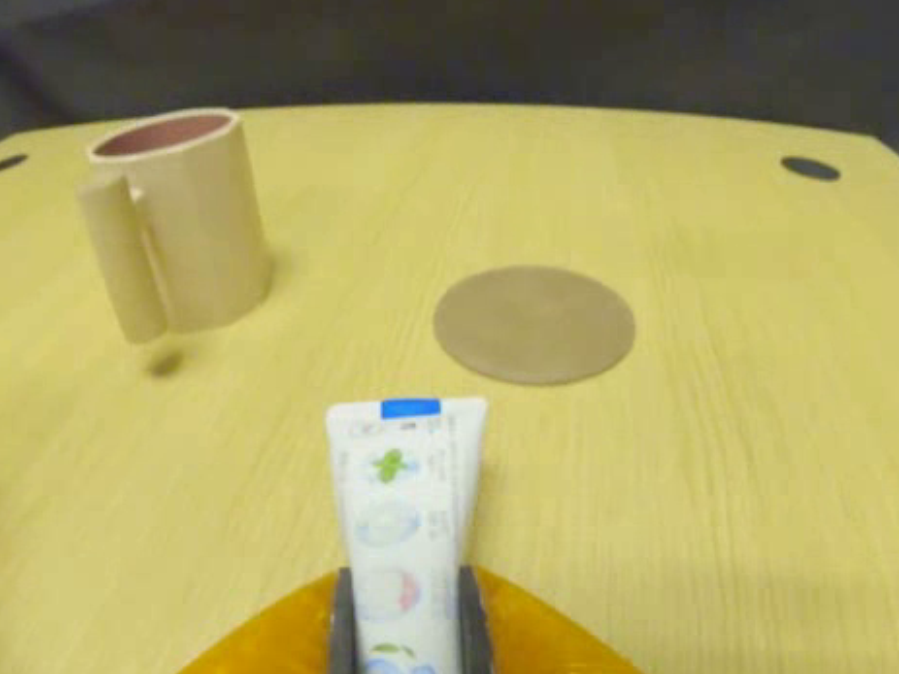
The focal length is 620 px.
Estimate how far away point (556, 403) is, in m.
0.238
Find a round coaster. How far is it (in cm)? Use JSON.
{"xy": [532, 323], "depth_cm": 28.3}
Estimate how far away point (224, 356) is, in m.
0.278
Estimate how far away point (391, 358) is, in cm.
26.8
